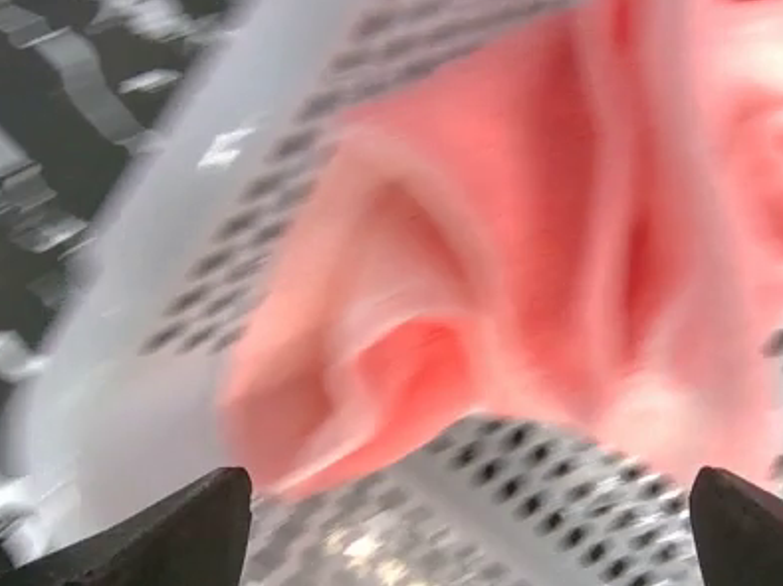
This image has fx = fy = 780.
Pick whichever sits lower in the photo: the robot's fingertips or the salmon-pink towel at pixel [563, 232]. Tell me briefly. The robot's fingertips are lower in the photo.
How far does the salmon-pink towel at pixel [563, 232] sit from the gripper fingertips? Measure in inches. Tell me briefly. roughly 2.6 in
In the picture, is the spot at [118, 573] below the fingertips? yes
